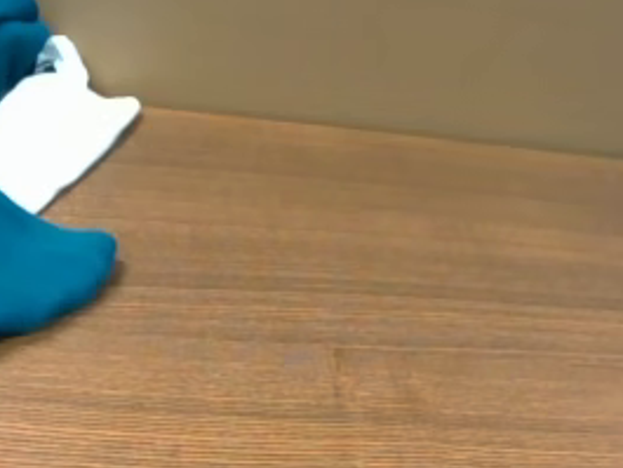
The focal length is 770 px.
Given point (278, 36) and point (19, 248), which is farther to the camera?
point (278, 36)

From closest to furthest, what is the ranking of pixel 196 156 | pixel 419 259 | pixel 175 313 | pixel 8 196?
pixel 175 313 < pixel 8 196 < pixel 419 259 < pixel 196 156

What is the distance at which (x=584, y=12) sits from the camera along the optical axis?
60.1 centimetres

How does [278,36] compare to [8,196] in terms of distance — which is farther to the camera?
[278,36]

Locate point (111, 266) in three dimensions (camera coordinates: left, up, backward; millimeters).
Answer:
(106, -17, -401)

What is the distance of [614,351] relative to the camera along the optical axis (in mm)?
436

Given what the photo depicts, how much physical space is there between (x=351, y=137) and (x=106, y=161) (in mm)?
205

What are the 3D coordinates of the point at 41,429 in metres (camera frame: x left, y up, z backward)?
(0.112, -0.081, -0.316)

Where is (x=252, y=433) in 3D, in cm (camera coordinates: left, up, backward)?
(2.6, -8.7, -33.7)

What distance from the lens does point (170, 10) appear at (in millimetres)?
566

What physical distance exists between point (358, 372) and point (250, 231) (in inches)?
5.18

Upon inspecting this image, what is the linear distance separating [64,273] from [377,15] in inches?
12.82

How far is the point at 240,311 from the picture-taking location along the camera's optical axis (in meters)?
0.407

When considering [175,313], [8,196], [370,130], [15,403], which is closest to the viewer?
[15,403]

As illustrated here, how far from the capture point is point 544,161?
65.1 centimetres

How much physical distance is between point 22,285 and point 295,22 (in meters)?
0.310

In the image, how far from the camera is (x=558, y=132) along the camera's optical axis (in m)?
0.664

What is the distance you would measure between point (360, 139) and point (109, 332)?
0.312m

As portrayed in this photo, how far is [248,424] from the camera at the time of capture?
34.0cm

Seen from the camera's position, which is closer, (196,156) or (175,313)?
(175,313)

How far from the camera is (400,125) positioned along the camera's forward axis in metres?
0.643

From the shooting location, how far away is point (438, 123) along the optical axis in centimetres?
64.6

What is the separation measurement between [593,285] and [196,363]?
26.7 cm
